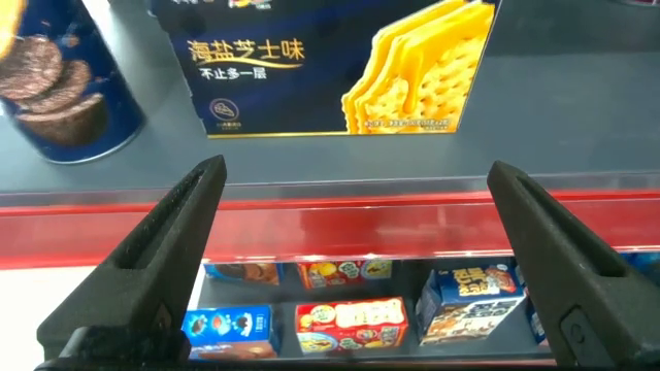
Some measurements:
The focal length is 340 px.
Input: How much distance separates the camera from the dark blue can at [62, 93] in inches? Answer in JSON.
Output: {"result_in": 6.8}
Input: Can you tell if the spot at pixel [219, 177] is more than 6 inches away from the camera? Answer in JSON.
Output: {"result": false}
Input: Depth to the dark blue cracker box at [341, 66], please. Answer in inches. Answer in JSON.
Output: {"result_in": 6.9}
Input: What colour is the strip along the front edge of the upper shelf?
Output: The strip along the shelf's front edge is red.
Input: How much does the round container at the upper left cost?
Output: Can't tell from the photo
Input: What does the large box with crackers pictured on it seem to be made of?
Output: Thin cardboard
